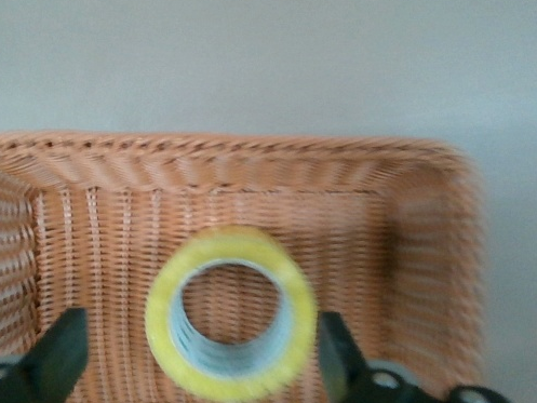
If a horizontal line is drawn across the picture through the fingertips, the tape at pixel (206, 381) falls below it.
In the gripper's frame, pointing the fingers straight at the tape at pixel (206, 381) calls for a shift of 0.6 cm left and 8.4 cm down.
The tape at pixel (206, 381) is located 13.7 cm from the end effector's fingertips.
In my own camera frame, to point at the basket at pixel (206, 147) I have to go up.
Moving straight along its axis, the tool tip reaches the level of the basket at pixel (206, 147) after 11.2 cm.
